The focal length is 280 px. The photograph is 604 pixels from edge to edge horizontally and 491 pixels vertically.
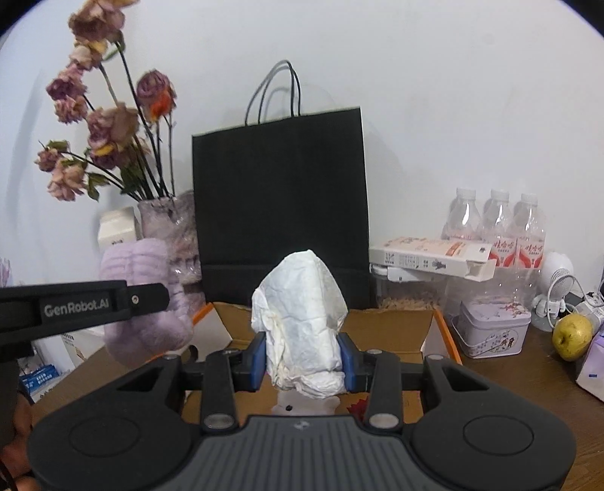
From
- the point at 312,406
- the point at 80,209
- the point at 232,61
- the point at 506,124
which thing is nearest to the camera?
the point at 312,406

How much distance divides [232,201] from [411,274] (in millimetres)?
257

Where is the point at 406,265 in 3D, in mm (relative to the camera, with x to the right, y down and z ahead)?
(128, -8, 331)

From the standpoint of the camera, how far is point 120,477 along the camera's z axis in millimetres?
32

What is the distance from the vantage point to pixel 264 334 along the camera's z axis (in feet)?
0.413

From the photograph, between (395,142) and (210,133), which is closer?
(210,133)

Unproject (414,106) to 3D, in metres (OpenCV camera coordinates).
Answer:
(0.175, -0.260, 0.362)

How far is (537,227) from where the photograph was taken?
33.5cm

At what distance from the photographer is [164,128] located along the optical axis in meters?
0.465

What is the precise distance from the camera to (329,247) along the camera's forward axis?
0.352 m

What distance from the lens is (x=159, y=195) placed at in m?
0.390

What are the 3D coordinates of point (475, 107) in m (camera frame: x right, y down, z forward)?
(0.279, -0.265, 0.332)

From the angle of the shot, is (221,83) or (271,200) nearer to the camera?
(271,200)

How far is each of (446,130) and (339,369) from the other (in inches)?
16.55

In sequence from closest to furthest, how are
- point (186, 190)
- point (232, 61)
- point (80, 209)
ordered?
point (232, 61) < point (186, 190) < point (80, 209)

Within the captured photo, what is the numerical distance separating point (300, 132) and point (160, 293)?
25.7cm

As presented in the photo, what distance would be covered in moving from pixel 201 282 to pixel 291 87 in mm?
358

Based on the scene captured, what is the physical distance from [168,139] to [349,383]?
0.564m

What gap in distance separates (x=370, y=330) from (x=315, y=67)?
42.1 cm

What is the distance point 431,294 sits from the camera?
354 mm

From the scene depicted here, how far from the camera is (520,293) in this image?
0.360 metres

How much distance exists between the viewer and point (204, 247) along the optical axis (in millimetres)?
405

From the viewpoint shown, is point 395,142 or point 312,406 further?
point 395,142
